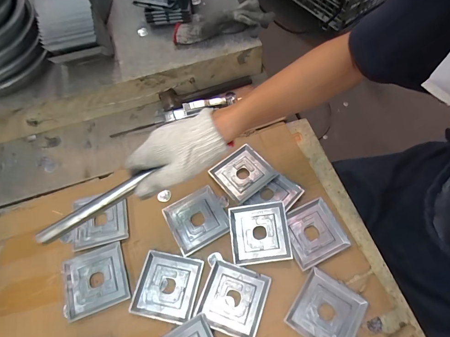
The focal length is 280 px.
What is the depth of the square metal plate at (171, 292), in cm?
42.3
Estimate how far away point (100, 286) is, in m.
0.428
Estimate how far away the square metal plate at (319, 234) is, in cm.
45.1
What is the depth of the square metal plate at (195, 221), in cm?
46.4
